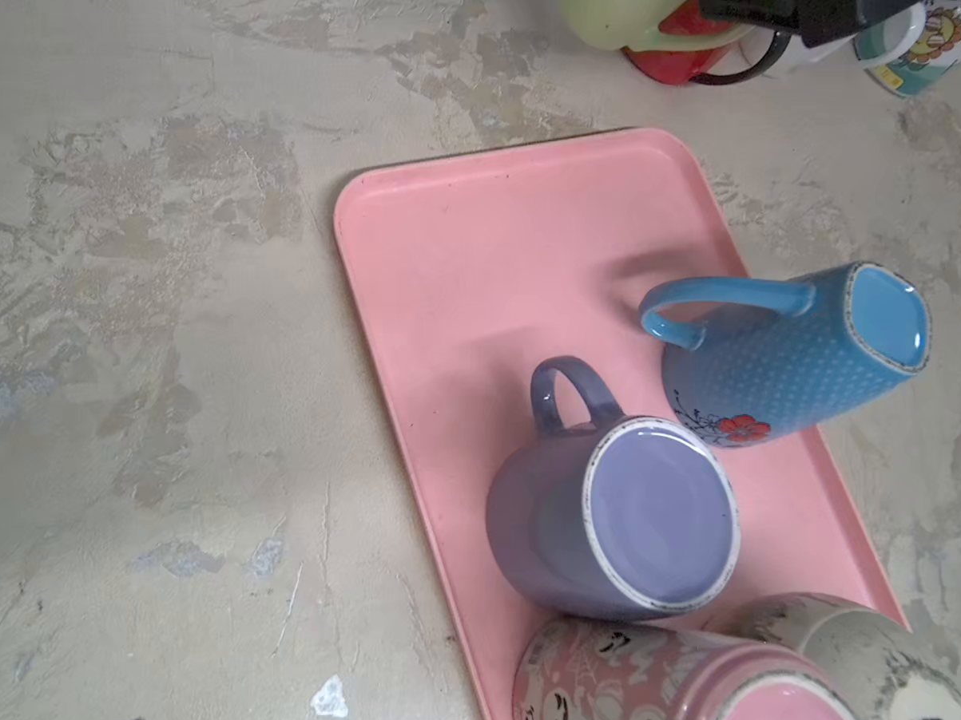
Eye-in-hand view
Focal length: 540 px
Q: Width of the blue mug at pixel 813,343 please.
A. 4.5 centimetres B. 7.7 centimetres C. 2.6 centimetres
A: B
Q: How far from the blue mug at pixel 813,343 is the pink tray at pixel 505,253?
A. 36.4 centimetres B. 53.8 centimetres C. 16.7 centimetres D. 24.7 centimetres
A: C
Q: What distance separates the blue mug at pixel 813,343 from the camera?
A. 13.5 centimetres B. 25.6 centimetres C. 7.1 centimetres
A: B
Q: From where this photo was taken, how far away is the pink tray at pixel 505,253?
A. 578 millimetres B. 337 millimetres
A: B
